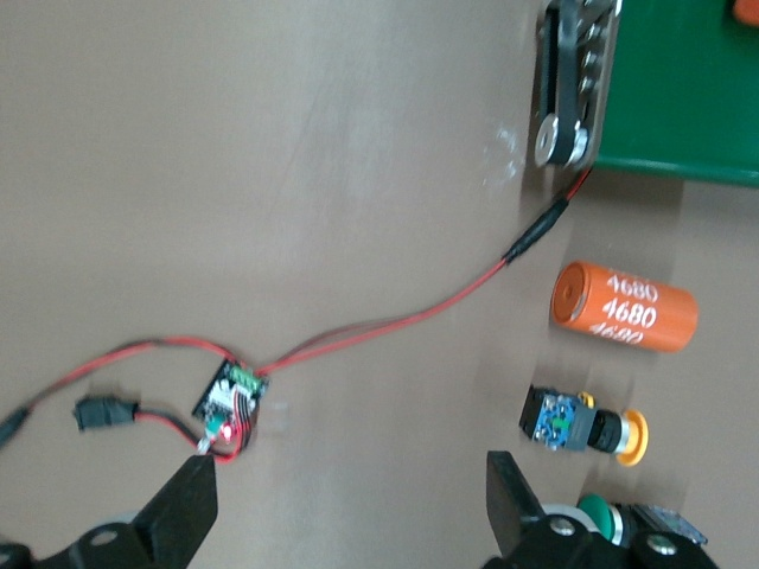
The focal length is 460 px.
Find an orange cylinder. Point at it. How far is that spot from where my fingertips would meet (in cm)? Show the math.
Where the fingertips would meet: pixel (354, 463), depth ≈ 16.4 cm
Orange cylinder: pixel (599, 301), depth ≈ 28.8 cm
Ahead = object depth - fingertip depth = 28.8 - 16.4 = 12.4 cm
Right of the fingertips ≈ 14.7 cm
Down from the fingertips ≈ -5.5 cm
Total distance = √(ahead² + right² + down²) = √(12.4² + 14.7² + (-5.5)²) = 20.0 cm
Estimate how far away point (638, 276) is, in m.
0.332
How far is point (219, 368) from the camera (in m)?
0.317
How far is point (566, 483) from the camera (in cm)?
34.1
